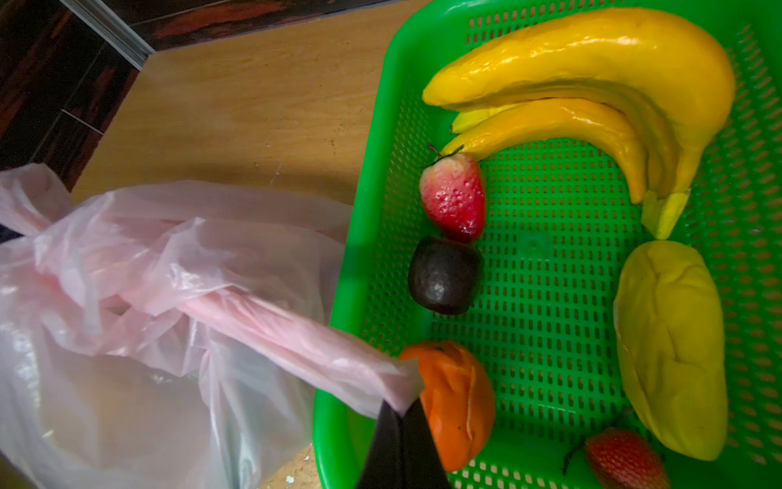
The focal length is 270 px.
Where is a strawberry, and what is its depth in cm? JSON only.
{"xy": [452, 186], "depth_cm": 22.8}
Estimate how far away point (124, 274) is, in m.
0.127
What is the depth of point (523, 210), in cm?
25.2
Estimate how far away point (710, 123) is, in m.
0.154
